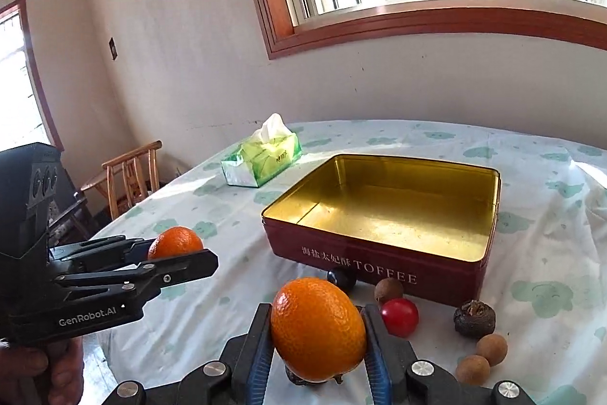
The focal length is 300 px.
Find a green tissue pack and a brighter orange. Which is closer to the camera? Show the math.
Green tissue pack: pixel (272, 147), depth ≈ 52.8 cm
Brighter orange: pixel (317, 327), depth ≈ 9.8 cm
Depths: 9.8 < 52.8
Closer to the camera: brighter orange
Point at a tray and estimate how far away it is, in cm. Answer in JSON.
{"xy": [414, 221], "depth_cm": 33.8}
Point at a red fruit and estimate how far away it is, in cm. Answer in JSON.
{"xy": [400, 312], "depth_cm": 21.2}
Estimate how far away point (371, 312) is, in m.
0.113
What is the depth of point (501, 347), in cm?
16.6
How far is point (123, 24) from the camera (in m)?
1.397
